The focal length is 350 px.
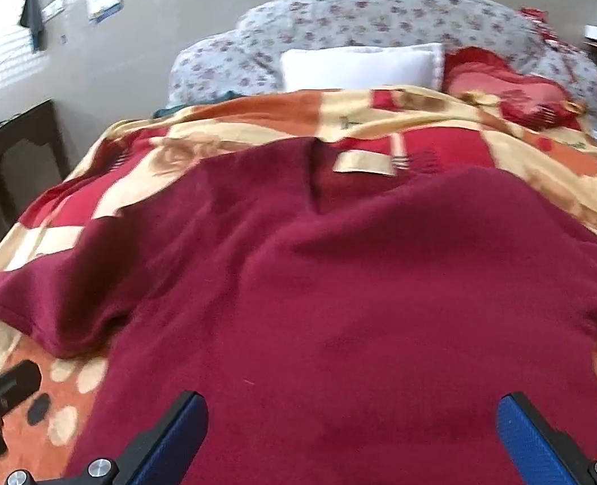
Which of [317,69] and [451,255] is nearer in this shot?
[451,255]

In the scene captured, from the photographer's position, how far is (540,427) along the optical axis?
6.7 cm

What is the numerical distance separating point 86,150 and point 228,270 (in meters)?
1.692

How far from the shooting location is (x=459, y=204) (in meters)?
0.230

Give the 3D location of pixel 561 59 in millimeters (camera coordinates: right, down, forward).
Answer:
(728, -587, 703)

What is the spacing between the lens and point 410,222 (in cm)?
23.8

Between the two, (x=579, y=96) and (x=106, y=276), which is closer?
(x=106, y=276)

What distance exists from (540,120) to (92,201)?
2.845 feet

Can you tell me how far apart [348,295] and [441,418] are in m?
0.109

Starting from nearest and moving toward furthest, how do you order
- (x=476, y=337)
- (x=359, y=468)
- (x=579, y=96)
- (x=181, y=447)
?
(x=181, y=447) → (x=359, y=468) → (x=476, y=337) → (x=579, y=96)

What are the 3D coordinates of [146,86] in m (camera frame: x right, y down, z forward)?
(-0.669, -0.680, 1.285)

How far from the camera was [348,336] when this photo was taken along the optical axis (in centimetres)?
21.7

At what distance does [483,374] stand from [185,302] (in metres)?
0.227

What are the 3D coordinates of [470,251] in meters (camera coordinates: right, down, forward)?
(0.120, 0.004, 0.224)

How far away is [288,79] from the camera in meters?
0.855

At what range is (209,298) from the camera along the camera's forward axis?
0.892 feet

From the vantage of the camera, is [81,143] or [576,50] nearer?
[576,50]

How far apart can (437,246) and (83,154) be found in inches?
73.29

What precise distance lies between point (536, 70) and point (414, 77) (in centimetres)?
39.6

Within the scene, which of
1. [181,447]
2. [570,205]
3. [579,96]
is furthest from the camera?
[579,96]

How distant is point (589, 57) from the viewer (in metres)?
0.845

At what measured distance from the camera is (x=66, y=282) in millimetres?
252

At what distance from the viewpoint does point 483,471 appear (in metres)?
0.132
